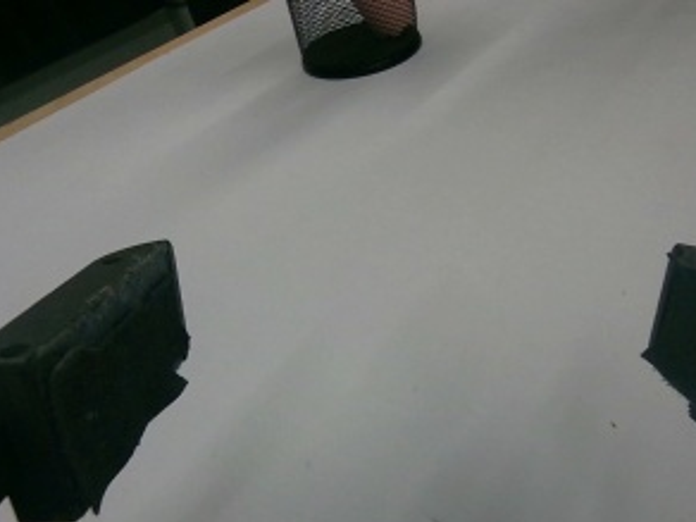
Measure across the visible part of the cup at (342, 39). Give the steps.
True size ~ 8.2 cm
Endpoints: (296, 39), (420, 39)
Size in the image = 420 - 296 = 124 px
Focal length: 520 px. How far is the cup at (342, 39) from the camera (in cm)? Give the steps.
Depth = focal length * true size / size in the image = 520 * 8.2 / 124 = 34.4 cm
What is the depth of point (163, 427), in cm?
16.3
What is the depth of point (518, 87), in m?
0.29
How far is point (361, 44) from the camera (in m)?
0.34
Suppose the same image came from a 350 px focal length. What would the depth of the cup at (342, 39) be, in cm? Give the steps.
Depth = focal length * true size / size in the image = 350 * 8.2 / 124 = 23.1 cm
